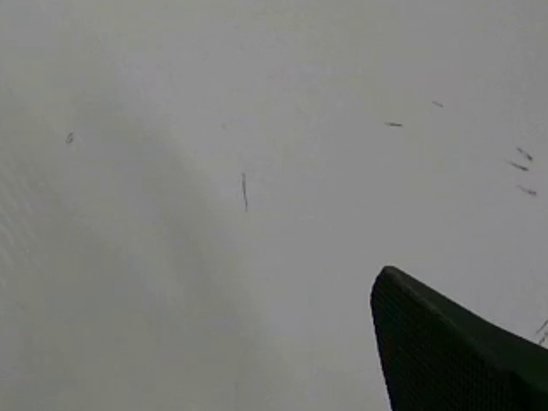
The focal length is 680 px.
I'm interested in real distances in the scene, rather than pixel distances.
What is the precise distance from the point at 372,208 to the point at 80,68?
0.137m

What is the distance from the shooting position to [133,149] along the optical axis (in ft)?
0.827

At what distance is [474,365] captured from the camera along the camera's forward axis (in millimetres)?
97

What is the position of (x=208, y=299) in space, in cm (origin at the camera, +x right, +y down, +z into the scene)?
(-2.4, 3.4, 24.4)

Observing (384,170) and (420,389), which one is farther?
(384,170)

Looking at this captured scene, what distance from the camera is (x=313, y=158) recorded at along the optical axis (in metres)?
0.295

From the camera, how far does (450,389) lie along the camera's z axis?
0.349 feet

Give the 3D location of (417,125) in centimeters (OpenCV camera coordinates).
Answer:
(6.8, -3.9, 33.6)

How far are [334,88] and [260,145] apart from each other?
0.057 m

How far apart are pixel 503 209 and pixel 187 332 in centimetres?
18.3

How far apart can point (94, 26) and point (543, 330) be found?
0.240 metres

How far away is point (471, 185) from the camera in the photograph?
0.338m

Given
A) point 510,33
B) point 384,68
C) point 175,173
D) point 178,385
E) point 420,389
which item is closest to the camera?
point 420,389

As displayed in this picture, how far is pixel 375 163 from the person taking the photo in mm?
312

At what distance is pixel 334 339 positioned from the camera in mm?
265

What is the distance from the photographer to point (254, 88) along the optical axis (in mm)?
293

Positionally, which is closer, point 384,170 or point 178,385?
point 178,385

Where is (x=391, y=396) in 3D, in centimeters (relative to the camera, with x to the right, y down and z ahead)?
(2.3, 3.8, 13.8)

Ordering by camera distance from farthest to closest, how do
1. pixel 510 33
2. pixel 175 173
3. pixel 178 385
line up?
pixel 510 33, pixel 175 173, pixel 178 385

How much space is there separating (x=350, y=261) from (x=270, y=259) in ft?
0.123

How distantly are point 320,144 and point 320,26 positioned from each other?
0.217ft

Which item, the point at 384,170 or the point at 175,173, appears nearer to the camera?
the point at 175,173

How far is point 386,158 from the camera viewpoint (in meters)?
0.317
